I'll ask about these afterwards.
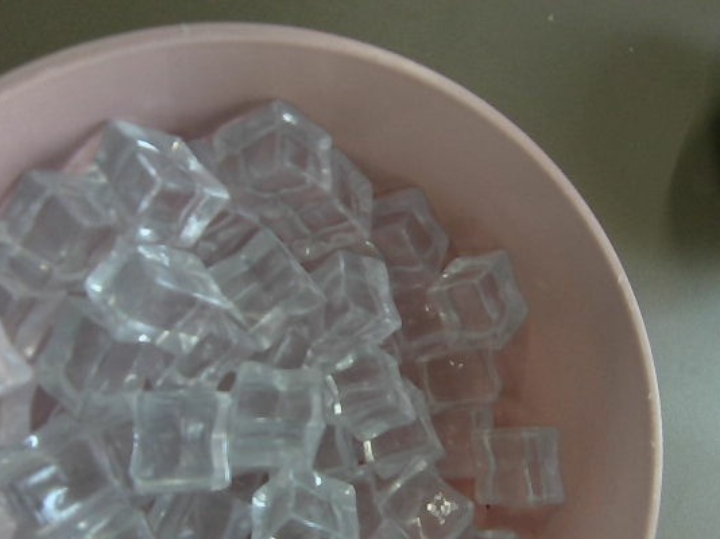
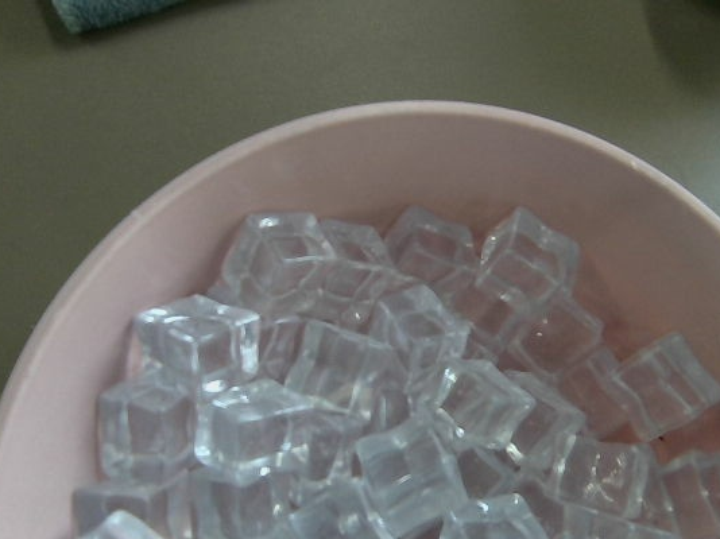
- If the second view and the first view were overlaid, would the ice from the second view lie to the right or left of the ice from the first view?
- Left.
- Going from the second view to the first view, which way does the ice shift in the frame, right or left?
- Right.
